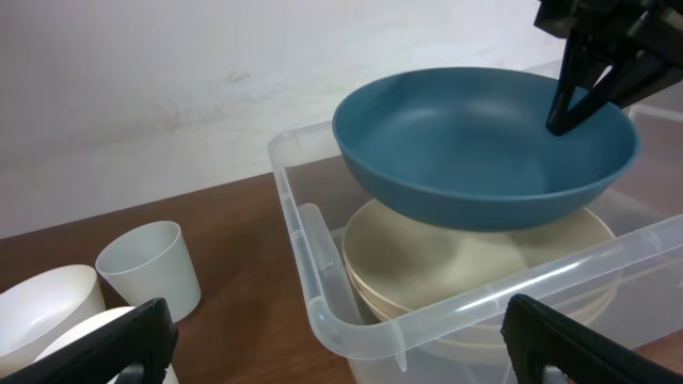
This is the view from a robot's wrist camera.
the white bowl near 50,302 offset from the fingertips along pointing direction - 208 millimeters
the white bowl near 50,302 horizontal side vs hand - left
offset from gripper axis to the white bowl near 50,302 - 315 millimeters left and 196 millimeters down
